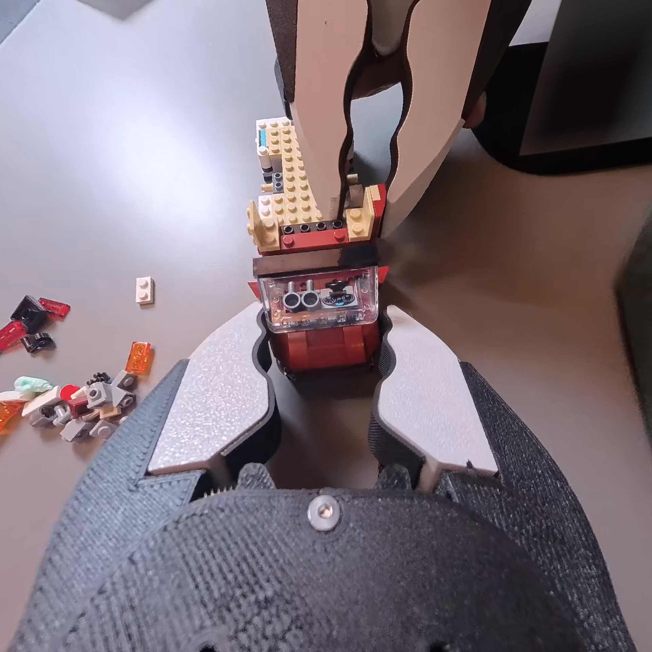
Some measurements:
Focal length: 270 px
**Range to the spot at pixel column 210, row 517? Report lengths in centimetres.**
5cm

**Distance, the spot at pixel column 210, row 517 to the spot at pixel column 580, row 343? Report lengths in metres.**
0.21m

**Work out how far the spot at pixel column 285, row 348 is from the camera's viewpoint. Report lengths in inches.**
5in

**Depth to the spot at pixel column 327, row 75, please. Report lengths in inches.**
4in

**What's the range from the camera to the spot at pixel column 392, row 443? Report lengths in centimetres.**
7cm

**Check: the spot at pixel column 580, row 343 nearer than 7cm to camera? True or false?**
false

